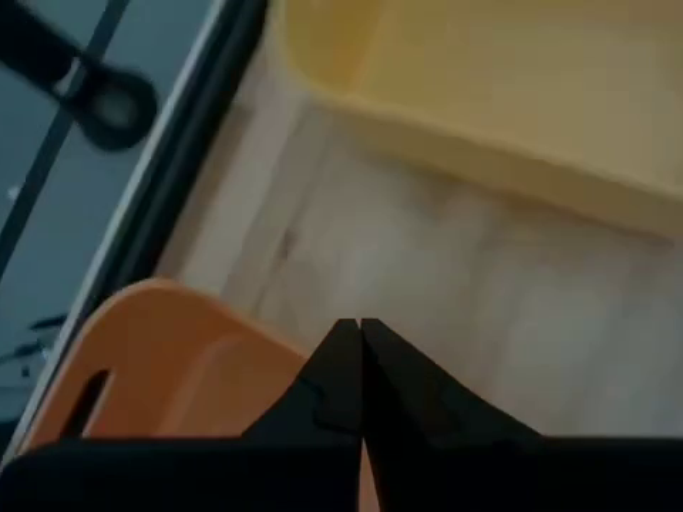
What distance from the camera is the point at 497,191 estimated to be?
0.733ft

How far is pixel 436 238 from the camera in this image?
22.6cm

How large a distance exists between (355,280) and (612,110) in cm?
14.3

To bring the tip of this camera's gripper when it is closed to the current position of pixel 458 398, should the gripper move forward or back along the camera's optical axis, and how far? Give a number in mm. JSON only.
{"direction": "back", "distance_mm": 42}

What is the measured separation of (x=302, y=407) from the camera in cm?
6.3

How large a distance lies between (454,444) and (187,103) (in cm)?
23.6

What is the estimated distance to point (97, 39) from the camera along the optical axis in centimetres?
128.6

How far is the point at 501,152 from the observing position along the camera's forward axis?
15.9 centimetres

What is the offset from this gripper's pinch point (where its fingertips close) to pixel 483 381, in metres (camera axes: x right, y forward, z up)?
(0.061, 0.102, -0.037)

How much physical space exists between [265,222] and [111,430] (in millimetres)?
124

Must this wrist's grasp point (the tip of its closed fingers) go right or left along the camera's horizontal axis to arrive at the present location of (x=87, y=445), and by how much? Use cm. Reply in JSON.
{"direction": "left", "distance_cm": 2.2}

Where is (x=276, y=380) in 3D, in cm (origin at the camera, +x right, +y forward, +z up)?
(-3.3, 22.9, -6.2)

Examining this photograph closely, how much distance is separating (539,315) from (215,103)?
19.7 cm

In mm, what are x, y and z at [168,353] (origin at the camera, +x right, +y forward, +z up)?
(-83, 215, -47)

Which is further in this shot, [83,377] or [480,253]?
[480,253]

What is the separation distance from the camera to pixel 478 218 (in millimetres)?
224

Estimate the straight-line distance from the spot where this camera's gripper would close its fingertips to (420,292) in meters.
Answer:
0.119

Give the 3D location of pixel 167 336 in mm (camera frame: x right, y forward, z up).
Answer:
(-81, 207, -37)

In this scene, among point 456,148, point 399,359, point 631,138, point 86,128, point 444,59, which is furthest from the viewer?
point 86,128

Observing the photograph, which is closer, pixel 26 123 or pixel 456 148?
pixel 456 148

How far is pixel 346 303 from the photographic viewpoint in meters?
0.230

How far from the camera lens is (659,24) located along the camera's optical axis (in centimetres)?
22.1

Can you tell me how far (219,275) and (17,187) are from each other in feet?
4.493

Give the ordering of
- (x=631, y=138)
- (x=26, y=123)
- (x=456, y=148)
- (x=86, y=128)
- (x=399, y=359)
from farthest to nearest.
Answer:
(x=26, y=123)
(x=86, y=128)
(x=631, y=138)
(x=456, y=148)
(x=399, y=359)

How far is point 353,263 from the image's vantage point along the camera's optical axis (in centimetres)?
23.2

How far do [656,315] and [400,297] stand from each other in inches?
4.27

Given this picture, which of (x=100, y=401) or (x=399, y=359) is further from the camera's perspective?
(x=100, y=401)
